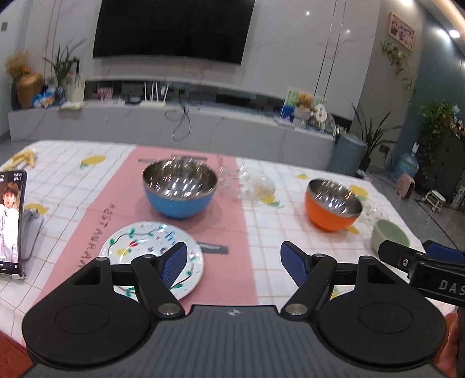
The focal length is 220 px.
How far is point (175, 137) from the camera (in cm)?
153.2
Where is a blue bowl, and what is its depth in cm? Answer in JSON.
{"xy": [180, 189], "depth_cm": 38.3}
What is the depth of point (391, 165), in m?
2.121
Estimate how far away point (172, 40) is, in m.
1.271
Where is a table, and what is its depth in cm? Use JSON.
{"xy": [270, 230], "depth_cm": 39.5}
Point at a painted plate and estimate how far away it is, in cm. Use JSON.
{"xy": [145, 247], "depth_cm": 29.6}
